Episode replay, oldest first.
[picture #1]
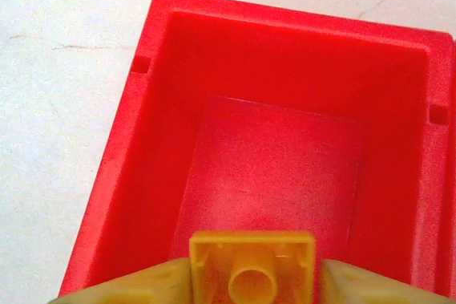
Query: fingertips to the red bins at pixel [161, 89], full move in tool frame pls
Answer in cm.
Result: left: 4.0, up: 4.1, forward: 5.7
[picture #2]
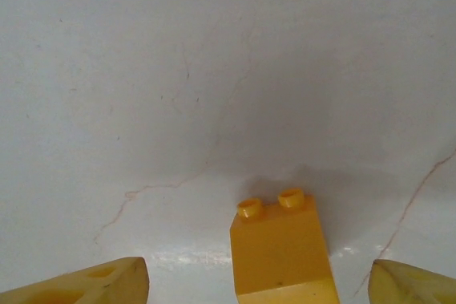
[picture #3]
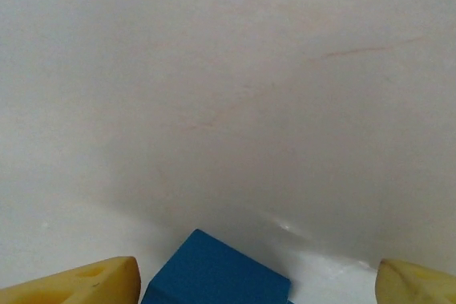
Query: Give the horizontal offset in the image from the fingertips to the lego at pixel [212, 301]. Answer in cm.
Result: left: 1.3
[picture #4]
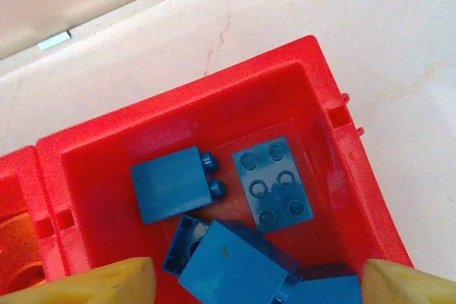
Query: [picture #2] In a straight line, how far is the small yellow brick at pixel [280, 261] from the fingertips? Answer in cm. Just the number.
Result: 1.1
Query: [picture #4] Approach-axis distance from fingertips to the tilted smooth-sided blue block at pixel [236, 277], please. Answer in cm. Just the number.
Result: 2.4
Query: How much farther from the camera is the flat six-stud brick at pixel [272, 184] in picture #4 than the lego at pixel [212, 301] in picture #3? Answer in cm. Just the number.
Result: 8.7
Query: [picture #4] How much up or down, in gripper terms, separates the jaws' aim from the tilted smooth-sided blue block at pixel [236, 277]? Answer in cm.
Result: down: 2.8
